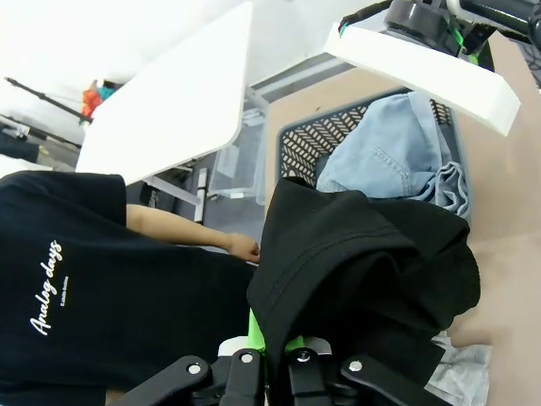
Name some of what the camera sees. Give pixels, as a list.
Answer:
- soft black garment (364, 270)

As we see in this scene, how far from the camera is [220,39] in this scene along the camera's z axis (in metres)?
1.109

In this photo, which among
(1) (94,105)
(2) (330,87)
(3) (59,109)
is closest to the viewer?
(2) (330,87)

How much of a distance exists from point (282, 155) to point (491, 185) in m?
0.363

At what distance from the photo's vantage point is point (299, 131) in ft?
1.980

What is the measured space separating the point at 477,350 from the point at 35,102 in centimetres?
310.8

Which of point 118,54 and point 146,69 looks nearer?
point 146,69

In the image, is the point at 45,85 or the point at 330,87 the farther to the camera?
the point at 45,85

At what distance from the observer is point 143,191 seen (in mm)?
2342

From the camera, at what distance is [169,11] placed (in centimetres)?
159.4

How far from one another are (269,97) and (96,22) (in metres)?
1.187

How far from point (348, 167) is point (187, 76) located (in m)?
0.885

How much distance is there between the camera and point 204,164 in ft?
7.583

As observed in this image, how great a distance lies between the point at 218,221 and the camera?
2.105 m

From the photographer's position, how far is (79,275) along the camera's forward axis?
1.625 ft

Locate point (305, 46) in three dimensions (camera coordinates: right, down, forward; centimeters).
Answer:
(20.8, -91.2, 185.4)

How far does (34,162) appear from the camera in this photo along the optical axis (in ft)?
7.682

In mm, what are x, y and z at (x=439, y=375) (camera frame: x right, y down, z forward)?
(235, 237, 390)
